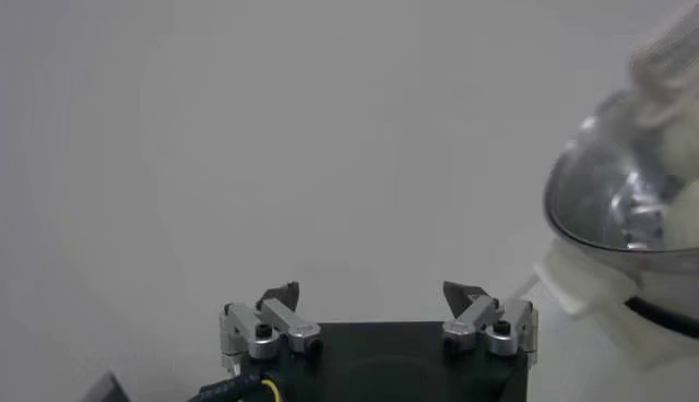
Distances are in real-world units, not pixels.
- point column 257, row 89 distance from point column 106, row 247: 43.6cm
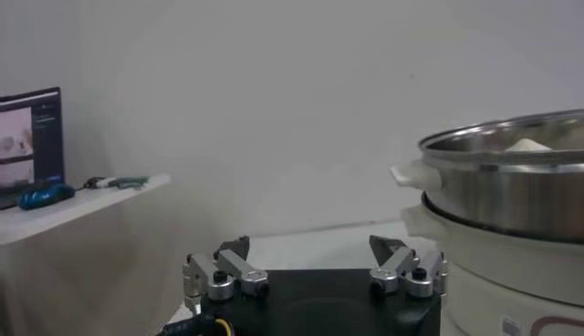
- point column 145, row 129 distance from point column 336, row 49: 50.9cm
